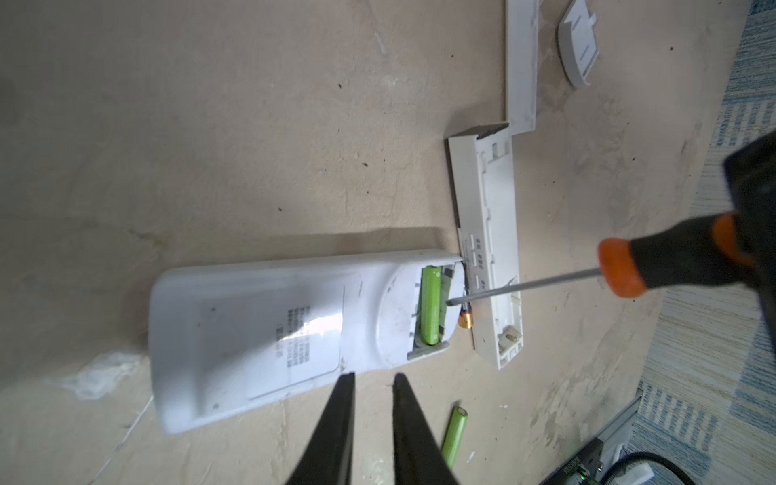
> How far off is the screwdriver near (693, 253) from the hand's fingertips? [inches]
4.0
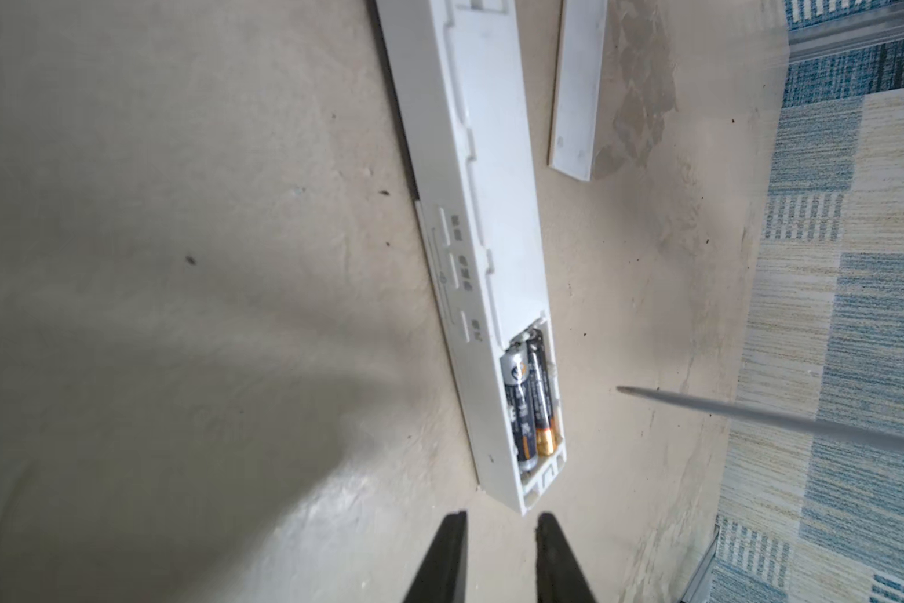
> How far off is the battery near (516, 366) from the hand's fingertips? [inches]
1.7
